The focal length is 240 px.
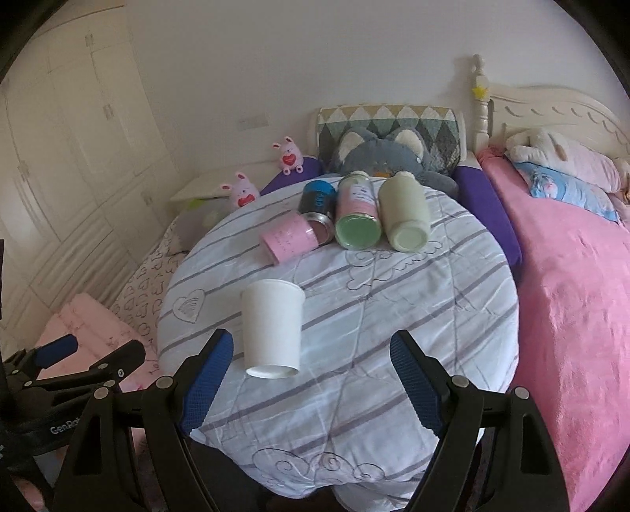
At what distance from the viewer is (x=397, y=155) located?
84.0 cm

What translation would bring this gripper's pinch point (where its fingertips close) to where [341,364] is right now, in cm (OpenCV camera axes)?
(3.0, 6.0, 10.5)

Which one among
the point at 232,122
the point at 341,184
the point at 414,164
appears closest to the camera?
the point at 341,184

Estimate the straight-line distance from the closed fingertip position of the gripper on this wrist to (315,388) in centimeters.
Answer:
12.2

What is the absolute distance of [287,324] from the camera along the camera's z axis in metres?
0.231

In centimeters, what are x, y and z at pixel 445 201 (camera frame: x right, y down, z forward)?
(25.8, -13.2, 40.4)

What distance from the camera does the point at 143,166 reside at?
1481 millimetres

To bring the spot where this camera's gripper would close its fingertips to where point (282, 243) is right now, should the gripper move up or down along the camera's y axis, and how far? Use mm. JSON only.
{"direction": "up", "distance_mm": 73}

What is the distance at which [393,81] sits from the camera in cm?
86.6

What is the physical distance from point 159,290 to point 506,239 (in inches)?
56.54

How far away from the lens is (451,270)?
28.7 cm

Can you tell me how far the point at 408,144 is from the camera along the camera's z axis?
832mm

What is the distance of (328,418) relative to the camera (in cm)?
19.6

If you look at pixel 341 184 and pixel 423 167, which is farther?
pixel 423 167

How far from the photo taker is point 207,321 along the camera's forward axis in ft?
1.013

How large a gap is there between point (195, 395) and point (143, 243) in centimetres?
208.3

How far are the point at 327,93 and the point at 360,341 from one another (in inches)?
50.09

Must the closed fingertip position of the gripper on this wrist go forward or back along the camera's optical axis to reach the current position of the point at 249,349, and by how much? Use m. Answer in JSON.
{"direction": "forward", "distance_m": 0.092}

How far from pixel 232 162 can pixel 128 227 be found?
3.184 ft

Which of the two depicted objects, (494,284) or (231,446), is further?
(494,284)

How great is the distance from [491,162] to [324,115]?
0.827 metres

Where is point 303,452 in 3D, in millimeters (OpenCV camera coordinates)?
(-7, 167, 177)

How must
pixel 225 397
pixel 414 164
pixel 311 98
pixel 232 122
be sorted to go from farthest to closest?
pixel 232 122
pixel 311 98
pixel 414 164
pixel 225 397

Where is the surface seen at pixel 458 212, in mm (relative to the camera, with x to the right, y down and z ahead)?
(267, -104, 374)

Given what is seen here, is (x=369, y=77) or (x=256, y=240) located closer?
(x=256, y=240)

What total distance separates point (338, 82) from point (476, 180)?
825mm

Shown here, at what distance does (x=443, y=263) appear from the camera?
0.300 metres
